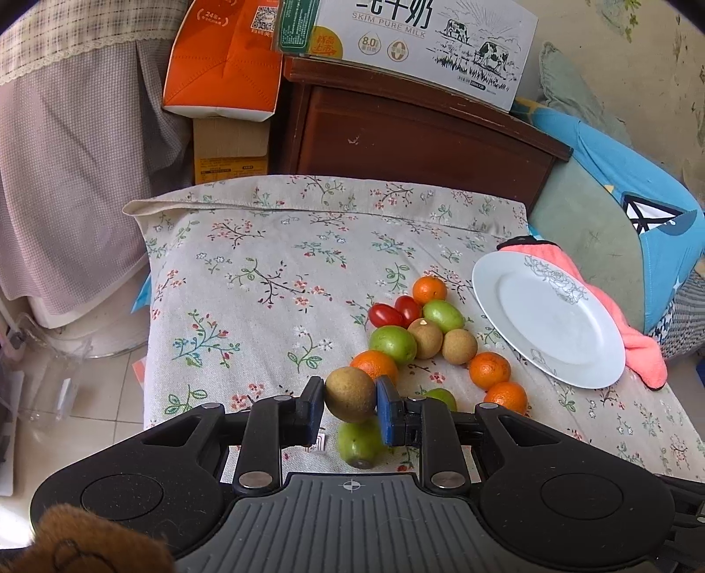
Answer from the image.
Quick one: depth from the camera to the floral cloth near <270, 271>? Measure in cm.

27.7 cm

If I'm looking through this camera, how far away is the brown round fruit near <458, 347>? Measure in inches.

9.0 in

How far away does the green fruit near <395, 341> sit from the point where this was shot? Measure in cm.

21.3 cm

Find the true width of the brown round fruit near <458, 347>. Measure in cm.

2.7 cm

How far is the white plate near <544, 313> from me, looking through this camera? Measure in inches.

12.4 in

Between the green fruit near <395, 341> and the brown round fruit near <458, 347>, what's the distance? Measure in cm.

5.1 cm

